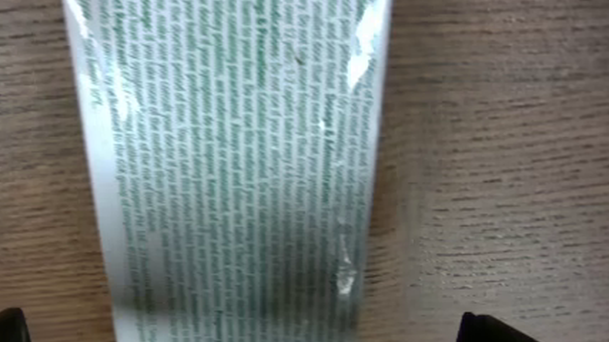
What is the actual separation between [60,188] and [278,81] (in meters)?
0.066

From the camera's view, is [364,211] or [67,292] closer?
[364,211]

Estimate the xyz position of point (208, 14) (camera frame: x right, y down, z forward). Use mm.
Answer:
(-15, -24, 70)

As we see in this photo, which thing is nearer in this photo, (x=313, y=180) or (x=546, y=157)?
(x=313, y=180)

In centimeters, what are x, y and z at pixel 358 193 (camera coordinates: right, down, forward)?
(0.9, 0.4, 8.4)

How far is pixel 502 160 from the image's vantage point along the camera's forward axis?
119mm

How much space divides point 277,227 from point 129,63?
0.038 meters

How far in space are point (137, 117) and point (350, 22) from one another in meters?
0.038

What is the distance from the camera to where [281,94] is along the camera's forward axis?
0.249 feet

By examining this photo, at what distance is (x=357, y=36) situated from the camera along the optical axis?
7.4 centimetres

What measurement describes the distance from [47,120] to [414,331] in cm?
11.1

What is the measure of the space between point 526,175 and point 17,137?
12.4 centimetres

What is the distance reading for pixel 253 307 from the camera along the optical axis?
0.295ft

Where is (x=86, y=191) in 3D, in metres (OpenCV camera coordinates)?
(-0.053, 0.005, 0.108)

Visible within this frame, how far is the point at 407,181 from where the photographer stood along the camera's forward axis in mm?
118

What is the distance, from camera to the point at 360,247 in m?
0.089

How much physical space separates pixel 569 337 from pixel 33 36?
0.163 metres

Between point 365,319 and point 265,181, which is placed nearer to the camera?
point 265,181

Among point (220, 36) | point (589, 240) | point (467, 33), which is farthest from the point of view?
point (589, 240)

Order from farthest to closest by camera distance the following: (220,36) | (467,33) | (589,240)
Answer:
(589,240), (467,33), (220,36)

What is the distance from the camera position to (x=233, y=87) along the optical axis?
75 millimetres

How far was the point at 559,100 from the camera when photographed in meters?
0.115

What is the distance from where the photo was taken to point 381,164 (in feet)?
0.378
